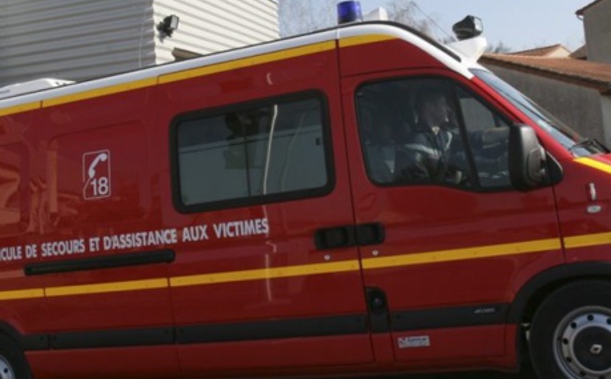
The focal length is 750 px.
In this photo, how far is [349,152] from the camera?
4700 millimetres

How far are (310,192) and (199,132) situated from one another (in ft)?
3.12

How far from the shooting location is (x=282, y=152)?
16.0 feet

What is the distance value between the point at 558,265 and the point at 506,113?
3.13 ft

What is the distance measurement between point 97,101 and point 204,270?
1522 millimetres

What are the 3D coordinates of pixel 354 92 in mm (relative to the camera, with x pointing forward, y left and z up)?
(4746, -313, 616)

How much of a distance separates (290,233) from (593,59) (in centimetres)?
3464

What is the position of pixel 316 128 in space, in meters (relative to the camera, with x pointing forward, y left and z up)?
(4.82, -0.07, 0.39)

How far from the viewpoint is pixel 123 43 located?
1114 centimetres

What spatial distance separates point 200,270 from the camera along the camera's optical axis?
505cm

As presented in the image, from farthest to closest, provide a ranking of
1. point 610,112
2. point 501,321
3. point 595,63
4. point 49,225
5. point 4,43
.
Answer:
point 595,63 → point 610,112 → point 4,43 → point 49,225 → point 501,321

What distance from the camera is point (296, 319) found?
4.82m

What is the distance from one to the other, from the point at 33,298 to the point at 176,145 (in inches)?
65.0

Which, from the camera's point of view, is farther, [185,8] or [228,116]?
[185,8]

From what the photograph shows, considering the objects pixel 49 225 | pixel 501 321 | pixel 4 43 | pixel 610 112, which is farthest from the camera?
pixel 610 112

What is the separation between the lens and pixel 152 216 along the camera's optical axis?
5206 millimetres

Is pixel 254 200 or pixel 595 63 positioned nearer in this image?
pixel 254 200

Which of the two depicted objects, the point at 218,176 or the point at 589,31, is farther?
the point at 589,31

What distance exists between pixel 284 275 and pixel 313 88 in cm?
122

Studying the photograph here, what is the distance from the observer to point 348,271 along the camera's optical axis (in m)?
4.70

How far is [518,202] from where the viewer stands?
14.4 ft

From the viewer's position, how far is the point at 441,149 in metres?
4.60

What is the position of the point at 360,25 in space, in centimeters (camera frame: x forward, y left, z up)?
(482, -35, 105)
